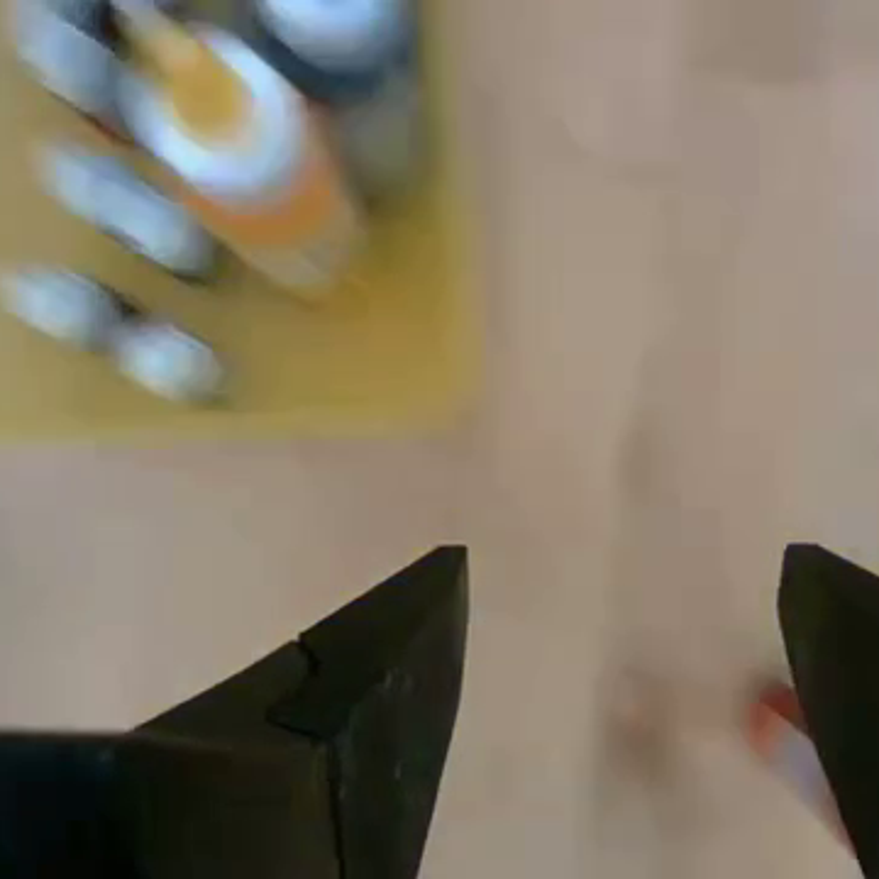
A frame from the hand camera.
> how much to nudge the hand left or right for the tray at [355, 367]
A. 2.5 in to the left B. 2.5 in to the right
A
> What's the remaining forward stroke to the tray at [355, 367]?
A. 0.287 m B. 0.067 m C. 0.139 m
C
